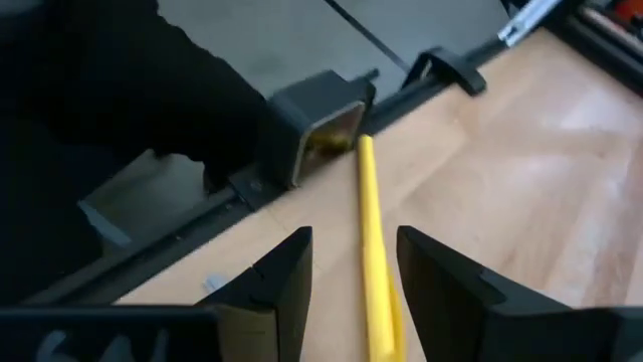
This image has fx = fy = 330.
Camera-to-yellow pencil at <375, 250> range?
15.9 cm.

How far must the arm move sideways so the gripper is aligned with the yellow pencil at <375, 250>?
1.5 cm to the right.

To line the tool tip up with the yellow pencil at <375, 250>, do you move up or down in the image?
Down.

